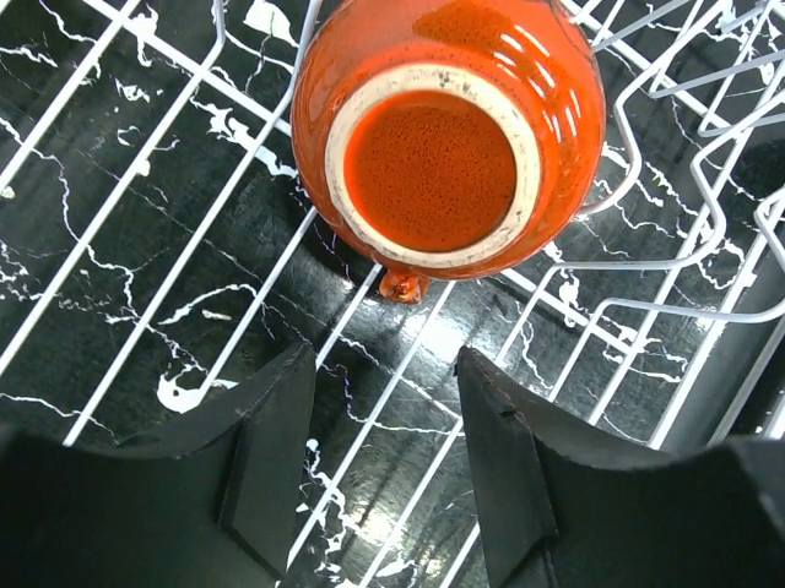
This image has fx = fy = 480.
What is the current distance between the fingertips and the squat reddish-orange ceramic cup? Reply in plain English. Around 0.076 metres, I'd say.
